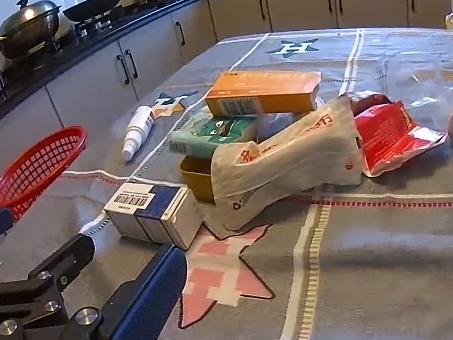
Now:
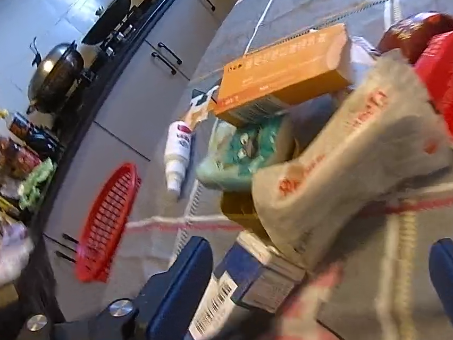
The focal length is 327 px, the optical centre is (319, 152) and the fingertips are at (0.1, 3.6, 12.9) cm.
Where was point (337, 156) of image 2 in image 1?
[288, 147]
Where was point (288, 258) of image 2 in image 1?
[220, 217]
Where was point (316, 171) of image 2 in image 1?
[270, 152]
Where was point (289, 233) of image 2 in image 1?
[235, 190]
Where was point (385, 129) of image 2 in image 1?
[325, 140]
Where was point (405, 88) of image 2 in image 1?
[345, 123]
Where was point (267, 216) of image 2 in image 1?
[222, 174]
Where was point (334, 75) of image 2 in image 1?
[306, 98]
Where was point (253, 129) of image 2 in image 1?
[228, 120]
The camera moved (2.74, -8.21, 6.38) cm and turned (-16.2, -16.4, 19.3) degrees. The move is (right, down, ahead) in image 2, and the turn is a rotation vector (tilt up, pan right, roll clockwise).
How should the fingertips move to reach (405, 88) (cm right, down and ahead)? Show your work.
In image 1: (345, 123)
Lens distortion: small
Without the rotation = (345, 123) rotated by (16.2, 16.4, -19.3) degrees = (419, -5)
Shift in y = -5 − 88 = -93 px
Pixels from centre = -5 − 152 = -157 px
Depth = (focal length × move down − pixels from centre × move ahead) / shift = (327 × (-8.21) − (-157) × 6.38) / (-93) = (-2684.67 − (-1001.66)) / (-93) = -1683.01 / (-93) = 18.1 cm
Right of the camera ≈ 5.0 cm
Down from the camera ≈ -3.7 cm
From the fingertips = (right, down, depth) − fingertips = (5.0, -3.7, 18.1) − (0.1, 3.6, 12.9) = (4.9, -7.3, 5.2) cm
Is that point where the fingertips would close? no
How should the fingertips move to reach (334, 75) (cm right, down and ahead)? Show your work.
In image 1: (306, 98)
Lens distortion: small
Without the rotation = (306, 98) rotated by (16.2, 16.4, -19.3) degrees = (367, -14)
Shift in y = -14 − 75 = -89 px
Pixels from centre = -14 − 152 = -166 px
Depth = (focal length × move down − pixels from centre × move ahead) / shift = (327 × (-8.21) − (-166) × 6.38) / (-89) = (-2684.67 − (-1059.08)) / (-89) = -1625.59 / (-89) = 18.3 cm
Right of the camera = (x − centre x) × depth / focal length = (334 − 319) × 18.3 / 327 = 0.8 cm
Down from the camera = (y − centre y) × depth / focal length = (75 − 152) × 18.3 / 327 = -4.3 cm
From the fingertips = (right, down, depth) − fingertips = (0.8, -4.3, 18.3) − (0.1, 3.6, 12.9) = (0.7, -7.9, 5.4) cm
Is that point where the fingertips would close? no
